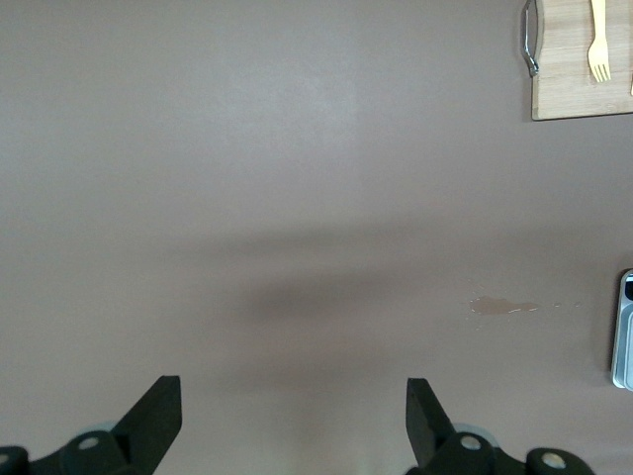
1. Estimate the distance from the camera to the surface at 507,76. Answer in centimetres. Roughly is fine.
53
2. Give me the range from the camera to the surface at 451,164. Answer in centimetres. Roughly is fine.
56
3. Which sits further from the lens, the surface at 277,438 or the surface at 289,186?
surface at 277,438
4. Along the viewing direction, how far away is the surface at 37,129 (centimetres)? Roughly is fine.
52
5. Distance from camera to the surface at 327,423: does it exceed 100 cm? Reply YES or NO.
NO
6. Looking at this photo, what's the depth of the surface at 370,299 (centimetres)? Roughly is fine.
59
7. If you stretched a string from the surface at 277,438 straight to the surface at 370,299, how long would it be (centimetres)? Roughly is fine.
29
